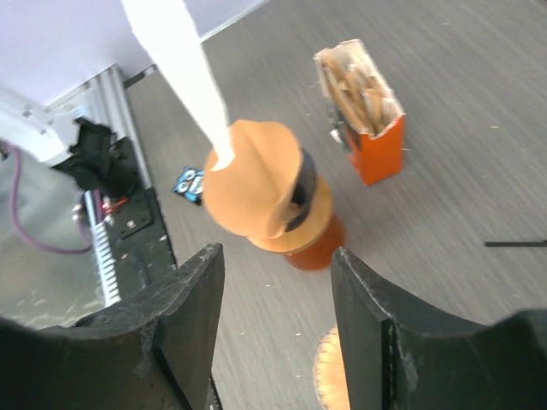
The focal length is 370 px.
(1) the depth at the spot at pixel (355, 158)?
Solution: 49.1 centimeters.
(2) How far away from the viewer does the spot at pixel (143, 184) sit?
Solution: 64.7 centimeters.
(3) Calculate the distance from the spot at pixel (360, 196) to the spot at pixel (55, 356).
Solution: 49.5 centimeters.
